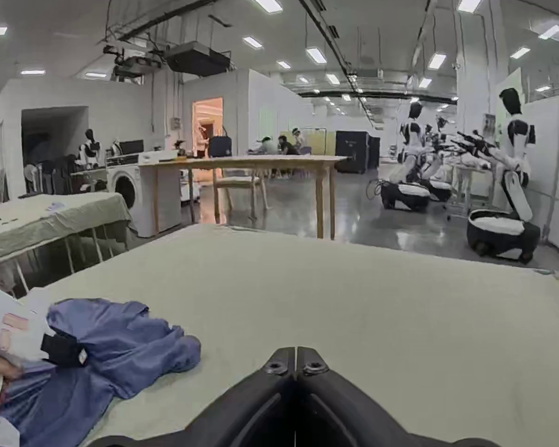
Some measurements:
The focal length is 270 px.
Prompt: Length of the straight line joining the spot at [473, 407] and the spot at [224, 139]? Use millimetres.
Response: 2617 mm

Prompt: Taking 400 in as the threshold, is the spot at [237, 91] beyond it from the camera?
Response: no

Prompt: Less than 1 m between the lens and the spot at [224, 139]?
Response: no

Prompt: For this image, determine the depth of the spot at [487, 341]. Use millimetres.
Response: 395 mm

